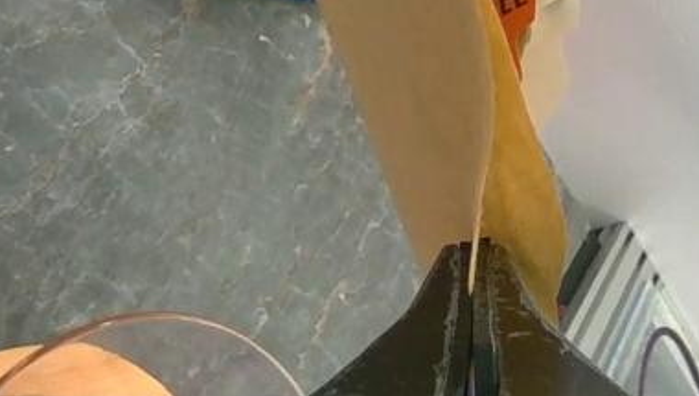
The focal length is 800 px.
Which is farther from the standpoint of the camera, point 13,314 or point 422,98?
point 13,314

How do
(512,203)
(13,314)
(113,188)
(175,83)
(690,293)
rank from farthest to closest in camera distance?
1. (690,293)
2. (175,83)
3. (113,188)
4. (13,314)
5. (512,203)

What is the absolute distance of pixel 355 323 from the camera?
0.556m

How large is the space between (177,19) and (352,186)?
16.5 centimetres

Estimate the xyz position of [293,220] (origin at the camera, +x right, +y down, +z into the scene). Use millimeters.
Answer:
(-35, 14, 545)

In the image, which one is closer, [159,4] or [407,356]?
[407,356]

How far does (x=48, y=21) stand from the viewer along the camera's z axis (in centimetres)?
47.1

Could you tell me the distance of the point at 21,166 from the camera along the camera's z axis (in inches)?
17.34

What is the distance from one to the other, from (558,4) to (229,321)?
360 millimetres

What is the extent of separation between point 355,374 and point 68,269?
1.249 ft

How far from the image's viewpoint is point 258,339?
50.5 cm

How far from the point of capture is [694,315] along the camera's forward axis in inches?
33.10

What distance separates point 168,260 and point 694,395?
624mm

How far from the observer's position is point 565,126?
2.624 feet

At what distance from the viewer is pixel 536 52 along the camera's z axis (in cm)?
62.2

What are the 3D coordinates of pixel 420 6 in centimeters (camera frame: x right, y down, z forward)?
(1.2, -3.3, 13.5)

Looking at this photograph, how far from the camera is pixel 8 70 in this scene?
0.450 metres

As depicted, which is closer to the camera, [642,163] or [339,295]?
[339,295]

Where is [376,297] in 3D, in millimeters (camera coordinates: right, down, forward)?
(21, 70, 574)

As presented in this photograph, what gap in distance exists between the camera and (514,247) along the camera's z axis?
0.458 ft

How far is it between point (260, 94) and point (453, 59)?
0.430 m

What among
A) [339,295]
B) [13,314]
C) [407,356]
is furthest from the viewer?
[339,295]
